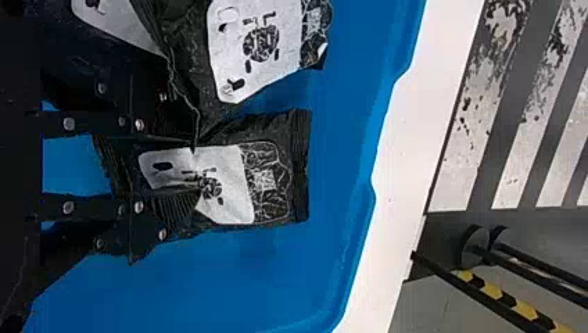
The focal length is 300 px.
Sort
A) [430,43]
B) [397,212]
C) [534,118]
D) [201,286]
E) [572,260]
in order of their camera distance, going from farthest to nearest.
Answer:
[572,260] > [534,118] > [397,212] > [430,43] > [201,286]

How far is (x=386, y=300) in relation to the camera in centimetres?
38.3

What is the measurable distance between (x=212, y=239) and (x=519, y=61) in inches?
85.93

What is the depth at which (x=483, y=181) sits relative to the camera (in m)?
1.938

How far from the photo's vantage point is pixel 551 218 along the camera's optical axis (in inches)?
107.94

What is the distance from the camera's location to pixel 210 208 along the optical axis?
0.619ft

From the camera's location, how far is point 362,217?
0.704 feet

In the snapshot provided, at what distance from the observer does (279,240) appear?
0.266 meters

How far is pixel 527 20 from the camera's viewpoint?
1697 millimetres

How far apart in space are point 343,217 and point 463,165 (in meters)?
1.841

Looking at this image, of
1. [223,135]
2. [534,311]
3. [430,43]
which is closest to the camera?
[223,135]

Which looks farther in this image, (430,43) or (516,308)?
(516,308)

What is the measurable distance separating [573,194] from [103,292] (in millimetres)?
3883

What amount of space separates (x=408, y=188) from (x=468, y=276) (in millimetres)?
2165

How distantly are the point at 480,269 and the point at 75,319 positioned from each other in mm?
2566

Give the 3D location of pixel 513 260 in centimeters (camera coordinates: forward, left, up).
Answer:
(240.7, -177.7, -76.9)

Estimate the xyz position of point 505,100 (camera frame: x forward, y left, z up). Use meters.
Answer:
(1.814, -1.288, 0.396)

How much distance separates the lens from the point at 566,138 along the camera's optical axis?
2411mm

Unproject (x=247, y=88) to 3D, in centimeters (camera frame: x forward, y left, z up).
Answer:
(17.1, 2.7, 4.4)

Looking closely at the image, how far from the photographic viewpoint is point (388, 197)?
13.15 inches

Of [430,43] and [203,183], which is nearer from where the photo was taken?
[203,183]

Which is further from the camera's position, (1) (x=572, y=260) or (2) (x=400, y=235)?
(1) (x=572, y=260)

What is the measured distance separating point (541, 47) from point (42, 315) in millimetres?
2520
